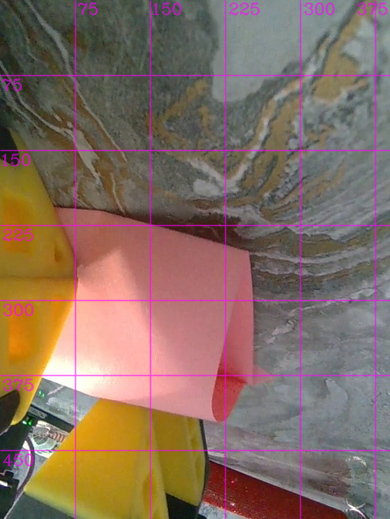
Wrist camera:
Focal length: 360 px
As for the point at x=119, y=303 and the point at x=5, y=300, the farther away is the point at x=119, y=303.
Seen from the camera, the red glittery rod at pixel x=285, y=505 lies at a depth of 14 inches.
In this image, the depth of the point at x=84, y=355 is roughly 4 inches.
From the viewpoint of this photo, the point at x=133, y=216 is 3 inches away.
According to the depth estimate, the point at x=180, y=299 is 3 inches from the camera.
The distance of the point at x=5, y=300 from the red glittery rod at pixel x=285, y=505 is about 16 inches.
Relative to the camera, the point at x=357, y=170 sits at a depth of 2 inches.
